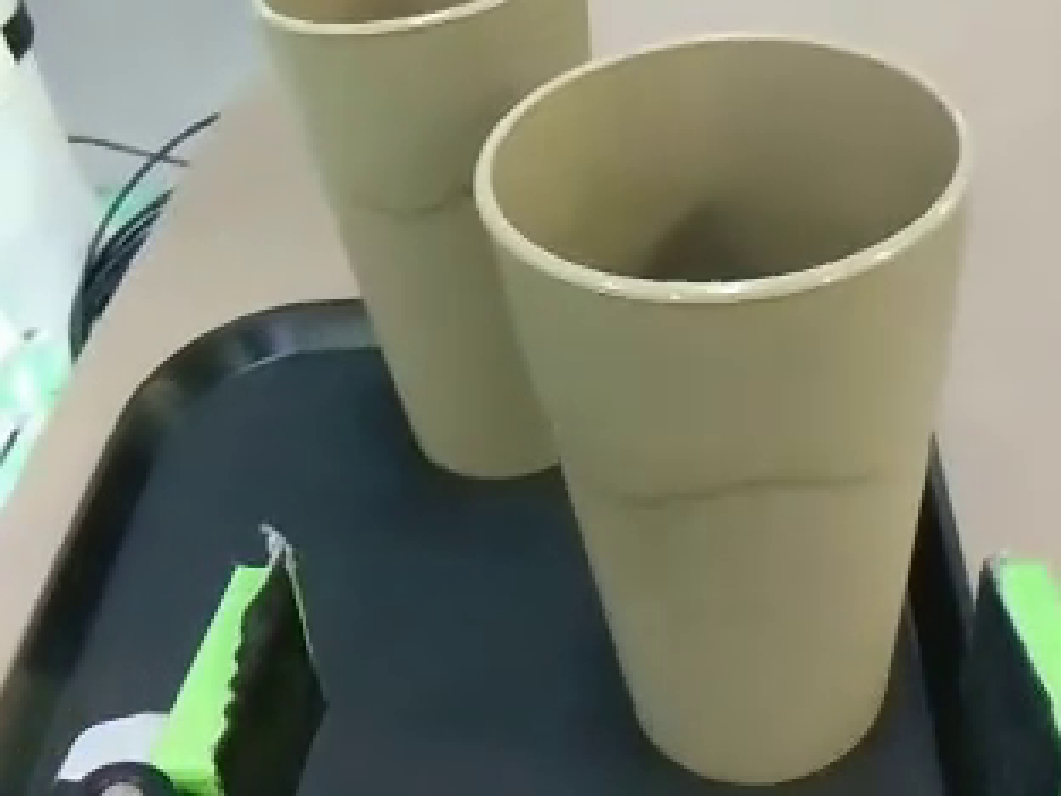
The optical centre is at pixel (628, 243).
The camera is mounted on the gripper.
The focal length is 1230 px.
Locate the cup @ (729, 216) in 3D relative to the camera. Output x, y, z in cm, where the axes are x right, y forward, z up.
=> (2.1, 26.0, 0.7)
